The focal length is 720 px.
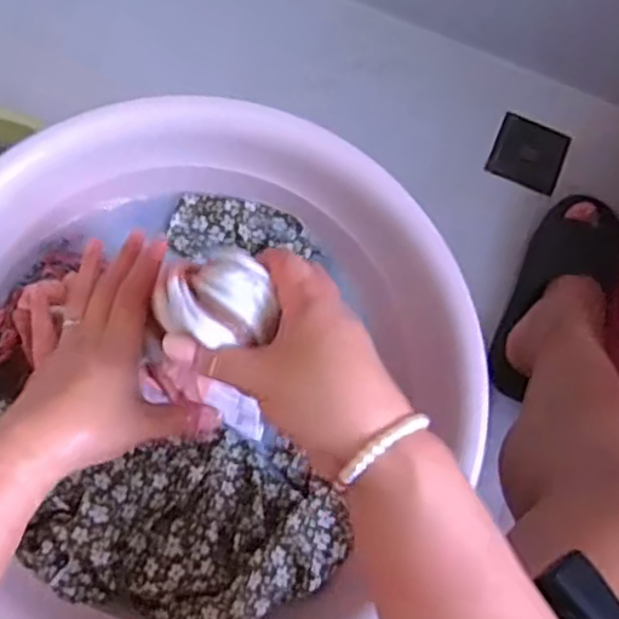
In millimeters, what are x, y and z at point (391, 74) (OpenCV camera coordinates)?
(119, -352, 1101)

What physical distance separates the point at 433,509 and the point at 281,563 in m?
0.212

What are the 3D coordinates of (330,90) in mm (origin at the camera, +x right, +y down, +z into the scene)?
(29, -344, 1141)

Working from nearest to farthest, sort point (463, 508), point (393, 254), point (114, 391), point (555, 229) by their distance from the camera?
point (463, 508) → point (114, 391) → point (393, 254) → point (555, 229)

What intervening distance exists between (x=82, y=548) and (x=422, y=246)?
0.313 meters

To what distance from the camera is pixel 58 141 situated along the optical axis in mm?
501

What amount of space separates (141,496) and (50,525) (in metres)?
0.065

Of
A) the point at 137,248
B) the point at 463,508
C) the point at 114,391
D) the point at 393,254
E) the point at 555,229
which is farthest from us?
the point at 555,229

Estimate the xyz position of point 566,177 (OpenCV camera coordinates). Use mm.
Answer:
(345, -181, 1038)

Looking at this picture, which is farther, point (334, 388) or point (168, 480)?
point (168, 480)

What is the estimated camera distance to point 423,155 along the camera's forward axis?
111.1 centimetres

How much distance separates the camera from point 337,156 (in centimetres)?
54.5

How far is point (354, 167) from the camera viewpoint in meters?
0.542

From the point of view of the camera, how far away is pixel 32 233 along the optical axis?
528 mm

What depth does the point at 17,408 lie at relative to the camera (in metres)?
0.412

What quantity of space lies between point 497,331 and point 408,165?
0.997 feet

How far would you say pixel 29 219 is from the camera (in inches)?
20.31

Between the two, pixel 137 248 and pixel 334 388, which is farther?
pixel 137 248

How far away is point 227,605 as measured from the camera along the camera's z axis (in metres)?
0.464

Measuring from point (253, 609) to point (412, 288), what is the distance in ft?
0.812

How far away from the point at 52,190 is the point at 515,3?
0.760 m

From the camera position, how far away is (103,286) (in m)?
0.465

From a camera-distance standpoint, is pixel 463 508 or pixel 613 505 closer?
pixel 463 508
